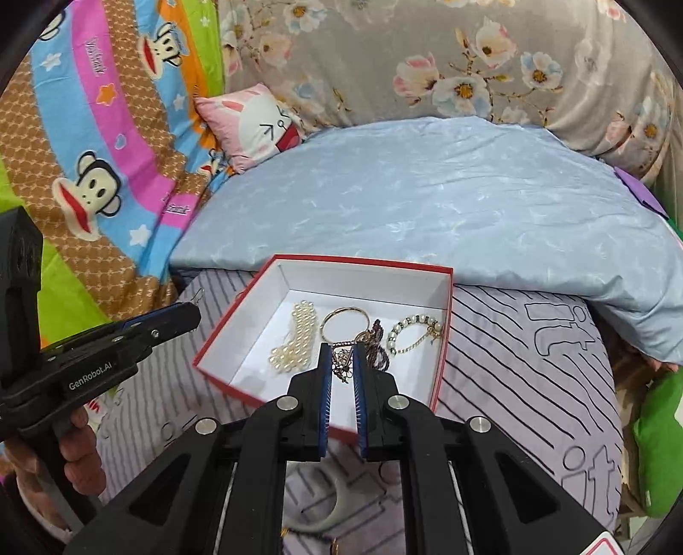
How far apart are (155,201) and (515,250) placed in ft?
2.545

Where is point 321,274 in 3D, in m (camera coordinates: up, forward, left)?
(0.017, 0.338, 0.028)

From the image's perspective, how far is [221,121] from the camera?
71.9 cm

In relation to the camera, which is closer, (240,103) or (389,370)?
(389,370)

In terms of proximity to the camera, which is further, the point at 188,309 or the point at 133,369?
the point at 188,309

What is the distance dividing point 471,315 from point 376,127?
2.834ft

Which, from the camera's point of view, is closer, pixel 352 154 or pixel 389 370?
pixel 389 370

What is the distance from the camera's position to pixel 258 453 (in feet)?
0.169

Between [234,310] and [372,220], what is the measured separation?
25.2 cm

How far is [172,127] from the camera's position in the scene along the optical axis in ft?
1.896

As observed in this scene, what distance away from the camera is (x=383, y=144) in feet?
2.421

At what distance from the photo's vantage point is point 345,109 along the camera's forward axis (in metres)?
0.888

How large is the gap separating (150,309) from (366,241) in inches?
17.26

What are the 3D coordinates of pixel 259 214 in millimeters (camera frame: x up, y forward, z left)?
(152, 521, 174)

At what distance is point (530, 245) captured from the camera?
0.307 m

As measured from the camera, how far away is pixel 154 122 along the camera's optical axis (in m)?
0.500

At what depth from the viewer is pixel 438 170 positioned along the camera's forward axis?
1.748 ft

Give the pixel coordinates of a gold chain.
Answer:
(343, 363)
